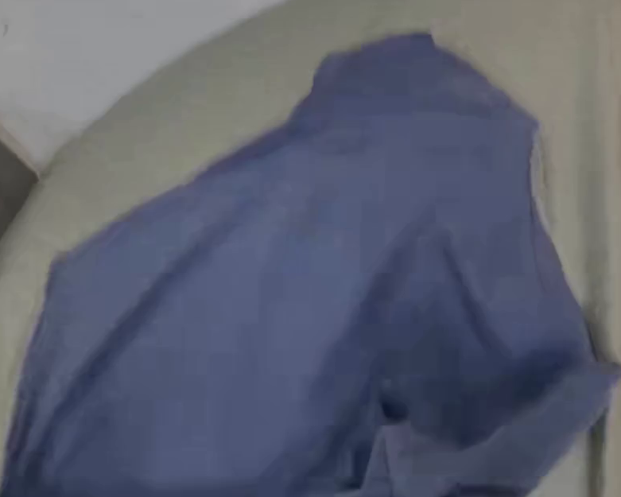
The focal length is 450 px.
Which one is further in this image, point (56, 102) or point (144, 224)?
point (56, 102)

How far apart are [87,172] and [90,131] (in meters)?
0.34

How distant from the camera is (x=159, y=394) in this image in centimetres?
37.1

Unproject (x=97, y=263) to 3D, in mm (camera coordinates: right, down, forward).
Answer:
(-295, 11, 590)

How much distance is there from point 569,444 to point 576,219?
15.2cm

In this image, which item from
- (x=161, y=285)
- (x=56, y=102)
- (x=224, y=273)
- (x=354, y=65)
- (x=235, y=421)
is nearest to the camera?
(x=235, y=421)

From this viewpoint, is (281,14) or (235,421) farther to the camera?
(281,14)

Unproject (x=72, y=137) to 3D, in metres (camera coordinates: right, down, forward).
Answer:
(-0.749, -0.363, 1.298)

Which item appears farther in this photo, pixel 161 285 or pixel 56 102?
pixel 56 102

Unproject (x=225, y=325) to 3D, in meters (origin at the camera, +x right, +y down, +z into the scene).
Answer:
(-0.072, 0.062, 0.373)

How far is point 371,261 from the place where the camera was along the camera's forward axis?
333mm

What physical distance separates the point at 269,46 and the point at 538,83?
0.55 m

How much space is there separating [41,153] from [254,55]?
94.8cm

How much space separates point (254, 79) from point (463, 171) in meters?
0.47

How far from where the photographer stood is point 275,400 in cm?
30.2

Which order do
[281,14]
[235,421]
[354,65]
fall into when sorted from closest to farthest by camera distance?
[235,421] → [354,65] → [281,14]

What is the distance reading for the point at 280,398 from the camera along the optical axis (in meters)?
0.30

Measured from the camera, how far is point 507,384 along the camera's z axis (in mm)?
227

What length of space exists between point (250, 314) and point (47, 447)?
302 mm

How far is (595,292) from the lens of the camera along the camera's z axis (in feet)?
0.75

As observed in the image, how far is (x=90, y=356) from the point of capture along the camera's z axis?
18.41 inches

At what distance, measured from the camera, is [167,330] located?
1.359 feet

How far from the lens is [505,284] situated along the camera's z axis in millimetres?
265
